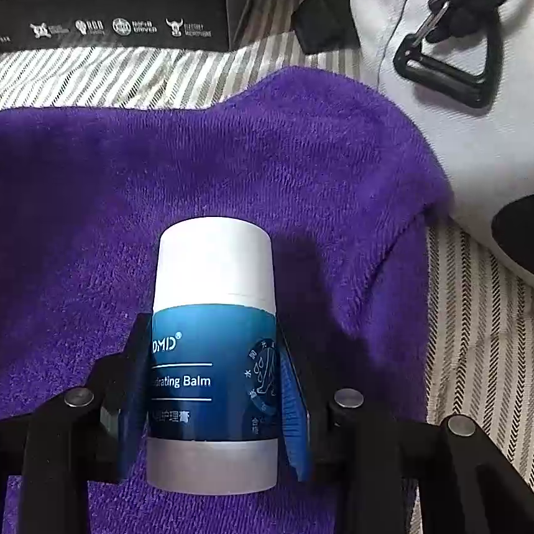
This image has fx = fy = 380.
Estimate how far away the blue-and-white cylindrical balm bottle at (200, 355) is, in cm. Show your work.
Physical size ≈ 3.3 cm
Endpoints: (151, 354), (277, 358)
Size in the image = √((277 - 151)² + (358 - 354)²) = 126 px
Depth = focal length · physical size / size in the image = 380 · 3.3 / 126 = 10.0 cm
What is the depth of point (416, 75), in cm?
9.4
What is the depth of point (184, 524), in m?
0.10
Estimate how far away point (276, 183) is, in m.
0.14
